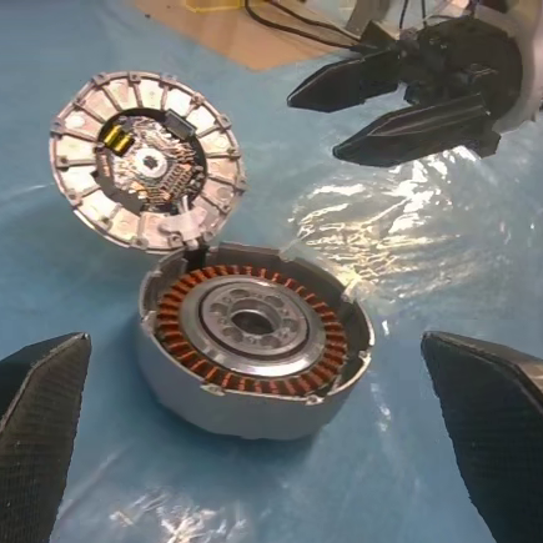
required jaw opening for the lid near (145, 156)	8.9 cm
